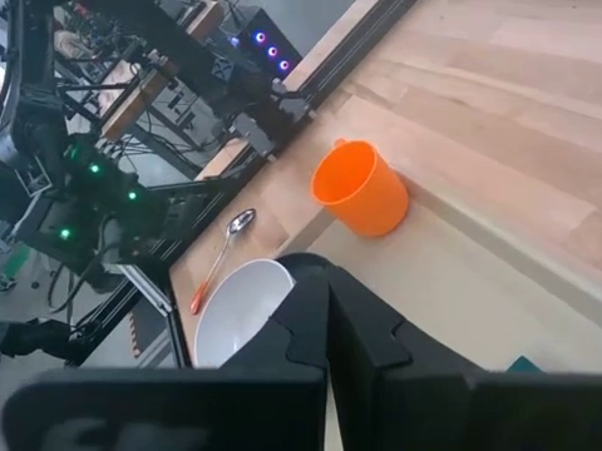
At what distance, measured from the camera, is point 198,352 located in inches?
18.19

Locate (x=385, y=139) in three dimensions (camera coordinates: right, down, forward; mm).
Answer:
(119, -122, 582)

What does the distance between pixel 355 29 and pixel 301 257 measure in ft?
1.638

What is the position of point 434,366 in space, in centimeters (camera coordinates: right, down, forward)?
(2.0, 2.1, 6.2)

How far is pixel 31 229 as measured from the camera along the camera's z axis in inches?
16.71

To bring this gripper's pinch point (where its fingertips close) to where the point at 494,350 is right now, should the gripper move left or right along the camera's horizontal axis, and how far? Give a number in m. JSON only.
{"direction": "right", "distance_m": 0.157}

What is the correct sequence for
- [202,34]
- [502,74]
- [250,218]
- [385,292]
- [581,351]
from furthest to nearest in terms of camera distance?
[202,34] → [250,218] → [502,74] → [385,292] → [581,351]

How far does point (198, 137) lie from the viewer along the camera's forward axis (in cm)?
317.0

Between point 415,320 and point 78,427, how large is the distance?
0.404m

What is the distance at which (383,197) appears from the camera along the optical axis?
44.9 cm

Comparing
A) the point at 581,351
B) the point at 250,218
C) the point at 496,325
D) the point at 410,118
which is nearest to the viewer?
the point at 581,351

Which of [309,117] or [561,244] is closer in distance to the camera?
[561,244]

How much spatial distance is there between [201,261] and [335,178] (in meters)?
0.340

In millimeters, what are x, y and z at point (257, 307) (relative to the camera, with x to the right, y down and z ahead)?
(-54, 101, 498)

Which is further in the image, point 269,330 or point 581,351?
point 581,351

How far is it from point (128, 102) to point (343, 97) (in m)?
1.381

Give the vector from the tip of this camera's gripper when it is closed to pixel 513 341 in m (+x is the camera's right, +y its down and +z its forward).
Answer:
(0.171, 0.079, 0.235)

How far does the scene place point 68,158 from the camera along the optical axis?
1.450 feet

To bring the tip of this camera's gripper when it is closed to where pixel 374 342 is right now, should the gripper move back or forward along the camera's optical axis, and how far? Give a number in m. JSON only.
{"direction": "back", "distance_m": 0.040}

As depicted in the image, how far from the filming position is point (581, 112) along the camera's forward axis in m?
0.419

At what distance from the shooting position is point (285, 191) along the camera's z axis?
26.39 inches

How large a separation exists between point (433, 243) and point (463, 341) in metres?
0.111

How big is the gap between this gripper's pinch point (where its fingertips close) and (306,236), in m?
0.452

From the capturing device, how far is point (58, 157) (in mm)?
433

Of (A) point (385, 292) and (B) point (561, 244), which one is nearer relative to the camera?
(B) point (561, 244)

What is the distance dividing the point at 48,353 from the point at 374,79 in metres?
0.791

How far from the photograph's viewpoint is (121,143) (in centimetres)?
186.4
